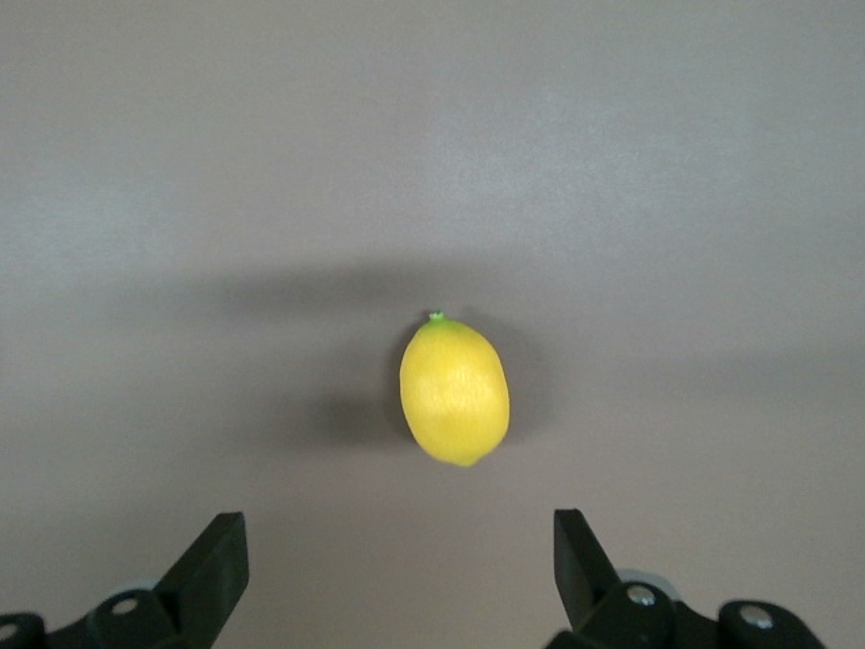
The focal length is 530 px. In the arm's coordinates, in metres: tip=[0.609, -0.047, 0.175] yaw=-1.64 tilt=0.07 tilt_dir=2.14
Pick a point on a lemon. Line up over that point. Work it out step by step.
Lemon: at (454, 398)
Going straight down, the gripper lands at: (425, 407)
Offset right in the picture ≈ 0.016 m
Offset up in the picture ≈ 0.005 m
Picture right, in the arm's axes = (cos(yaw), sin(yaw)) = (cos(-1.64), sin(-1.64)) = (-0.069, -0.998)
Picture up, in the arm's axes = (-sin(yaw), cos(yaw)) = (0.998, -0.069)
Move = offset right × picture right + offset up × picture up = 0.016 × (-0.069, -0.998) + 0.005 × (0.998, -0.069) = (0.004, -0.016) m
New position = tip + move = (0.609, -0.047) + (0.004, -0.016) = (0.613, -0.063) m
Distance to move = √(0.004² + (-0.016)²) = 0.016 m
Lined up to begin with (within 0.02 m)? 0.016 < 0.02, so yes
